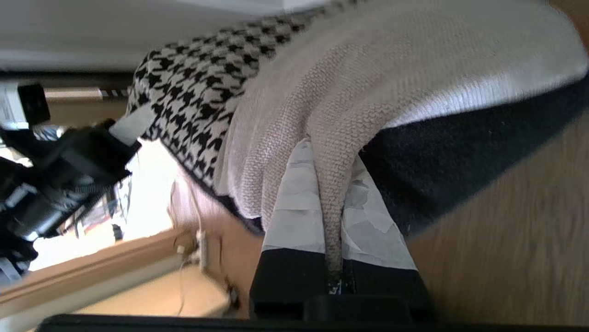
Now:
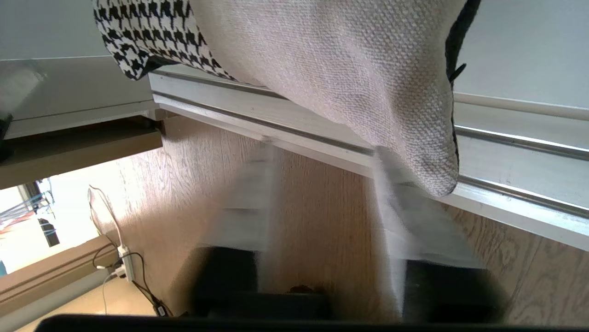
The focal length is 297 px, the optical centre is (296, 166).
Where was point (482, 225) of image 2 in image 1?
out of view
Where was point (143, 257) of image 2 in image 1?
[221, 241]
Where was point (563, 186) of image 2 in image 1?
out of view
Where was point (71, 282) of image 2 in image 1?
[153, 262]
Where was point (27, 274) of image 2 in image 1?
[119, 249]
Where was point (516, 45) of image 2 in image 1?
out of view
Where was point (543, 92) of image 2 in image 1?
out of view
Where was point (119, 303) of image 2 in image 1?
[192, 287]
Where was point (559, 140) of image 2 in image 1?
out of view
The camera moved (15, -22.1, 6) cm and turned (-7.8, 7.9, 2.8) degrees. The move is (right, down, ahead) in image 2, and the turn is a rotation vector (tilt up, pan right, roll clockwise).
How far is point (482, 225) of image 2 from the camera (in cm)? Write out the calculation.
Match in image 1: out of view, so can't triangulate
Depth by eye ~ 32.4 cm
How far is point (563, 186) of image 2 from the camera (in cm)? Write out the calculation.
Match in image 1: out of view, so can't triangulate
Depth by eye ~ 21.3 cm
